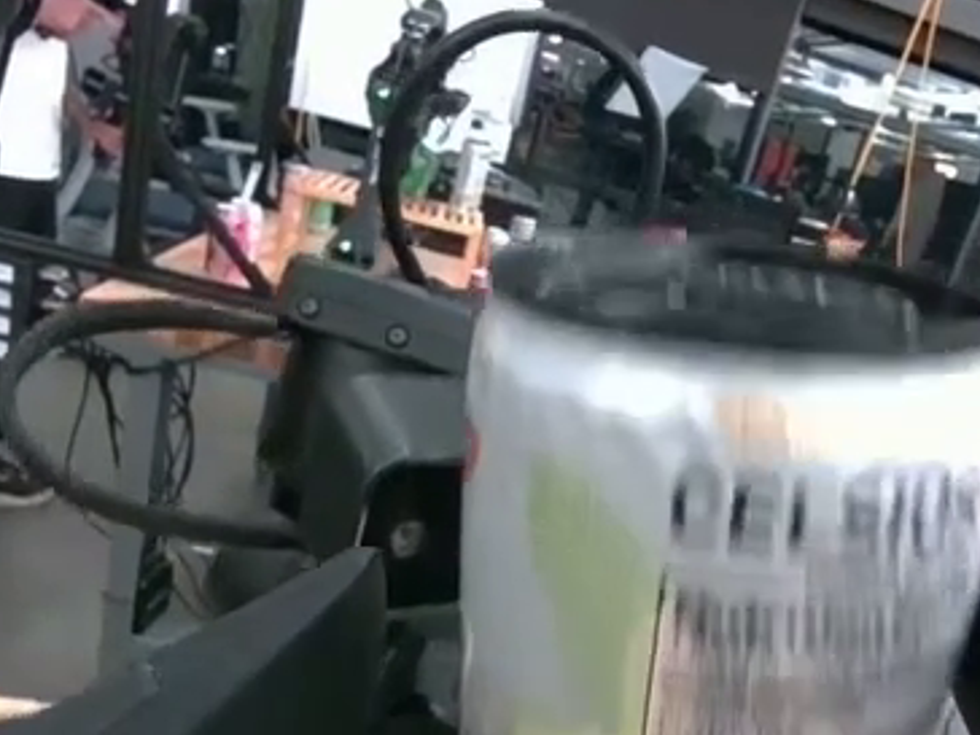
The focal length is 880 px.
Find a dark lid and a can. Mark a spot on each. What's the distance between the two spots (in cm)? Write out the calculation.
Dark lid: at (722, 292), depth ≈ 8.5 cm
Can: at (747, 399), depth ≈ 7.2 cm
Gap across the image ≈ 1.1 cm
Depth gap = 8.5 - 7.2 = 1.3 cm
Distance = sqrt(gap across the image^2 + depth gap^2) = sqrt(1.1^2 + 1.3^2) = 1.7 cm
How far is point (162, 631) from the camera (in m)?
1.578
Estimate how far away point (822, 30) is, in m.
4.021
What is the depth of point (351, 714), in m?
0.095
